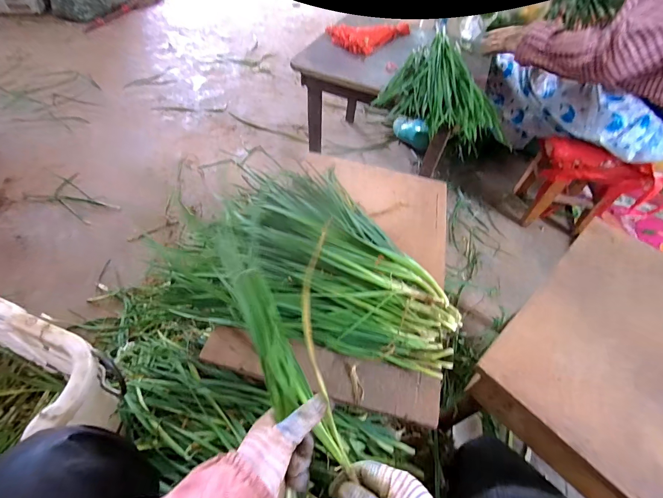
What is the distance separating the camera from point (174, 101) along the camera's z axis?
5.245 ft

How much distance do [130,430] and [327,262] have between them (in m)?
0.437

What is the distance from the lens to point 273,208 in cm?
64.9

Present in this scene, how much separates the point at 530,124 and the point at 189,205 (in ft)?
3.888

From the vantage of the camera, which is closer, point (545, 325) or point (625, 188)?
point (545, 325)

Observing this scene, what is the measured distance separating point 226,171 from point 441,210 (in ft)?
2.903

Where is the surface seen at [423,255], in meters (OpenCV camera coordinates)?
(0.180, 0.013, 0.641)

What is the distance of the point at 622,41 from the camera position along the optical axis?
2.448 ft

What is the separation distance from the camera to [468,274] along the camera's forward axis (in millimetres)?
1071

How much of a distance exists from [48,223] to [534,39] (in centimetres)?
158.8

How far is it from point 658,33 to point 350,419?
1.020 m

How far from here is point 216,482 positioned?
0.282 metres

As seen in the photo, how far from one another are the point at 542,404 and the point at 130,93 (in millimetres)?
2038

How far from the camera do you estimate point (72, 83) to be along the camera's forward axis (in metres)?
1.670

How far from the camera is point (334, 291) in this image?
499mm

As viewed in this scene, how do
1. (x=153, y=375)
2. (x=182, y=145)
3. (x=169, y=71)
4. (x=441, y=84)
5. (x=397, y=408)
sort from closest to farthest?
(x=397, y=408)
(x=153, y=375)
(x=441, y=84)
(x=182, y=145)
(x=169, y=71)

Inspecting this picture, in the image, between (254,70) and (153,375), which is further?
(254,70)

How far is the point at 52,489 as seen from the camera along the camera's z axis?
0.984ft

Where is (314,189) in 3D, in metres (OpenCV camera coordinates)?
(-0.038, -0.129, 0.717)

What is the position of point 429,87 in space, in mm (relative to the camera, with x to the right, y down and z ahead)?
(268, -441, 897)

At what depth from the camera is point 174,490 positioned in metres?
0.281

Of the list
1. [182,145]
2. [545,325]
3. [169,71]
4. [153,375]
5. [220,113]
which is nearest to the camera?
[545,325]

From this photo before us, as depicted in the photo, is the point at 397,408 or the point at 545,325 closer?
the point at 397,408
